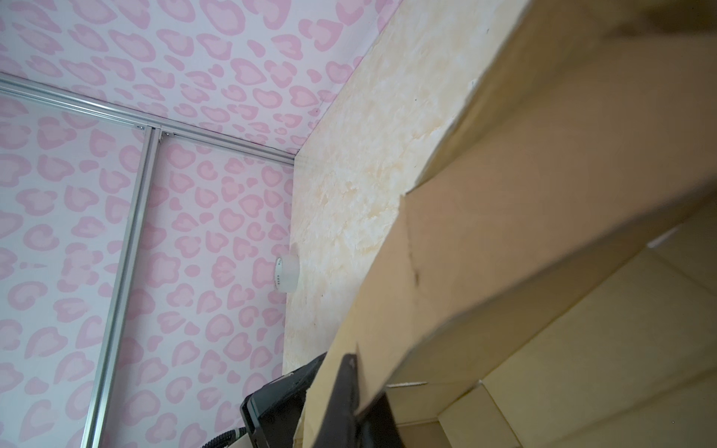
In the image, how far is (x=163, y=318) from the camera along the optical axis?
66.3cm

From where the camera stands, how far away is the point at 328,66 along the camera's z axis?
0.543m

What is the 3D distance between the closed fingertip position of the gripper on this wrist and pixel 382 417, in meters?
0.032

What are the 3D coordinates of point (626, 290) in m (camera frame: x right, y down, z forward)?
(0.157, 0.036, 0.146)

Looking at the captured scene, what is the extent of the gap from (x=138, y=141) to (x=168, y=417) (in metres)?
0.691

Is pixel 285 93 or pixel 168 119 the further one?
pixel 168 119

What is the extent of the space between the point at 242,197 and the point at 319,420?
0.804 m

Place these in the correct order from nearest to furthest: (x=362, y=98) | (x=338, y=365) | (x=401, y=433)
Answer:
(x=338, y=365)
(x=401, y=433)
(x=362, y=98)

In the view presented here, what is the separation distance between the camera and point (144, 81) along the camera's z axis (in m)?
0.591

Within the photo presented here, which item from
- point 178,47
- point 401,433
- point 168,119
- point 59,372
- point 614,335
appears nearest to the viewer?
point 614,335

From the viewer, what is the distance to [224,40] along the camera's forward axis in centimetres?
49.5

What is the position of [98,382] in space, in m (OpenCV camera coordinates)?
(-0.578, 0.329, 0.560)

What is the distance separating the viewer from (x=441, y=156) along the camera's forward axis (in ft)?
0.233

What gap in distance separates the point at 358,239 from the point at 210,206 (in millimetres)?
568

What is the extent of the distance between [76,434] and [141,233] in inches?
16.89

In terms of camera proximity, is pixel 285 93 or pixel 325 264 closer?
pixel 325 264

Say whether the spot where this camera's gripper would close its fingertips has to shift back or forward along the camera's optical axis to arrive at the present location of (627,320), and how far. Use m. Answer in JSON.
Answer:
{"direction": "forward", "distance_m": 0.050}

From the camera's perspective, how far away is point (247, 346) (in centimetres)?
74.9

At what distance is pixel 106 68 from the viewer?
1.836 ft

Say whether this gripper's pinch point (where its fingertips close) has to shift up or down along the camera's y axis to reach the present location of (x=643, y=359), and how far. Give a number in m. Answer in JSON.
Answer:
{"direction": "down", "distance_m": 0.019}

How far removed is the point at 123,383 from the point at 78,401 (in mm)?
75

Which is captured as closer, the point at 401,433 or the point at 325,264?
the point at 401,433

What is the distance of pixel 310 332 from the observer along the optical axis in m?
0.553

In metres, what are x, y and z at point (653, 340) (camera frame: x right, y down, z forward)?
(0.161, 0.058, 0.136)

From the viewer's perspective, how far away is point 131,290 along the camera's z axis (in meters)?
0.630

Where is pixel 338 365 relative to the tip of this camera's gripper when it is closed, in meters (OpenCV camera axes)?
(-0.006, 0.000, 0.002)

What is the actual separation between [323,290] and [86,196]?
2.120ft
